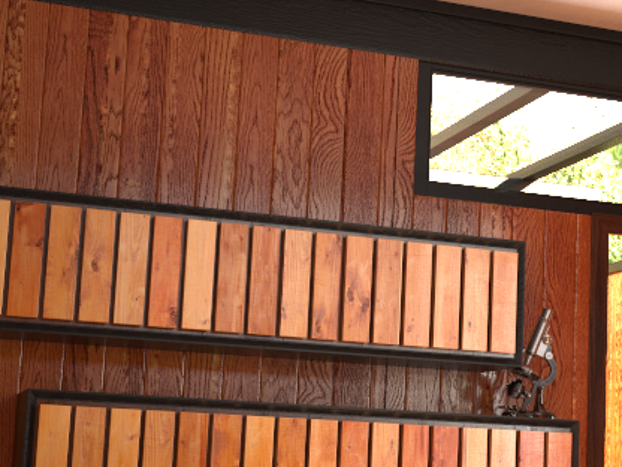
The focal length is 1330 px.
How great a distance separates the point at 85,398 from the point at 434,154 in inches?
57.1

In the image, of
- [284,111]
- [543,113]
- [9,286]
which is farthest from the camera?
[543,113]

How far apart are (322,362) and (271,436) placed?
46cm

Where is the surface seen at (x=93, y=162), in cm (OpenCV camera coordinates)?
(-65, -21, 404)

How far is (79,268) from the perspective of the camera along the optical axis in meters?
3.68

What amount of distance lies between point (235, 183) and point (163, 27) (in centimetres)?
53

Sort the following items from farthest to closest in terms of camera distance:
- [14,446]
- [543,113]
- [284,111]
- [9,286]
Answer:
[543,113]
[284,111]
[14,446]
[9,286]

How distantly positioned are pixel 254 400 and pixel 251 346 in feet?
1.12

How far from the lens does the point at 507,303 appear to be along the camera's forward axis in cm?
400

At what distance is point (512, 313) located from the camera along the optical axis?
158 inches

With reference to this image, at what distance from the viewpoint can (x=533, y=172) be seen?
4.48 metres

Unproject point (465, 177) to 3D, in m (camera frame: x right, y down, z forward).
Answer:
(0.52, -0.19, 4.40)

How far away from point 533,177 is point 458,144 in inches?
11.4

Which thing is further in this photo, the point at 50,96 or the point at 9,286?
the point at 50,96

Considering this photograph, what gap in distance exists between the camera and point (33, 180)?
13.0 ft

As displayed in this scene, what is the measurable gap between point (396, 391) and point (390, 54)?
1.10 m

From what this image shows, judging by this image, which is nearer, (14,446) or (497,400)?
(14,446)

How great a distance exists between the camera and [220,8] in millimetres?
4221

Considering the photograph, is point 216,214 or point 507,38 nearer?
point 216,214

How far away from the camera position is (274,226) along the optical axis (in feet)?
12.7

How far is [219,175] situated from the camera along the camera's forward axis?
13.6 feet

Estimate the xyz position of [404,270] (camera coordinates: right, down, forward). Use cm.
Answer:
(28, 11, 396)

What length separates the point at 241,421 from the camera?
3716 mm
